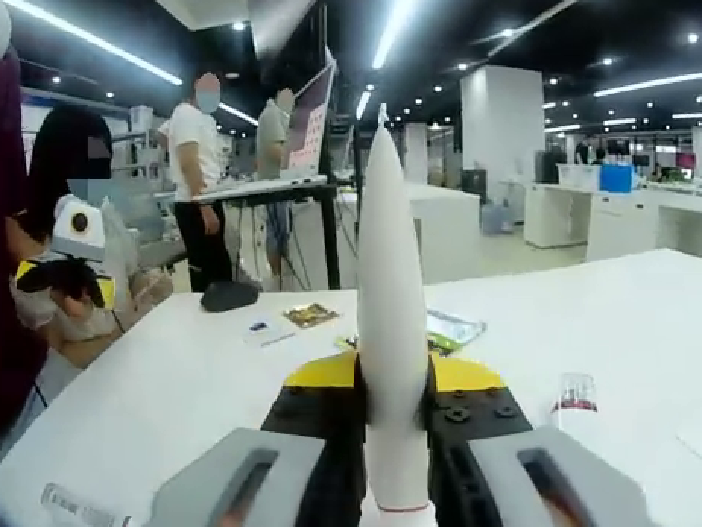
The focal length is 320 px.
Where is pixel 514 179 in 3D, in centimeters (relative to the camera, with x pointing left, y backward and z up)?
(-209.7, -365.7, 104.7)

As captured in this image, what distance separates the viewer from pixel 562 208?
112.27 inches

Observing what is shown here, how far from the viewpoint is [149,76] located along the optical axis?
362.0 cm

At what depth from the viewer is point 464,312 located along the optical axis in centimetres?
42.8

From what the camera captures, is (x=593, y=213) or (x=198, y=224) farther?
(x=593, y=213)

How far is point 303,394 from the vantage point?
0.087 m

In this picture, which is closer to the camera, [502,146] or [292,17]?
[292,17]

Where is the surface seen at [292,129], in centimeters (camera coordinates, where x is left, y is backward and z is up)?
(16.6, -80.3, 35.3)

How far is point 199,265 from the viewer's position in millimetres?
1645

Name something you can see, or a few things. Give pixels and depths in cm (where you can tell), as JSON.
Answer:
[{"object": "white tube", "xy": [392, 316], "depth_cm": 9.4}, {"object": "white table", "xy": [664, 331]}]

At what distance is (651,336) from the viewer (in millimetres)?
258

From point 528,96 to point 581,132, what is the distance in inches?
55.27

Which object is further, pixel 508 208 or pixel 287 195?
pixel 508 208

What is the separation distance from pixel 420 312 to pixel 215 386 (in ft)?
0.907

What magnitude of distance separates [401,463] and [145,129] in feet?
19.578

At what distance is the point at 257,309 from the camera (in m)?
0.478

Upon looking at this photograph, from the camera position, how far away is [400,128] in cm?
481.9

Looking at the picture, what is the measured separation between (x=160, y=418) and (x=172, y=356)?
11.5 centimetres
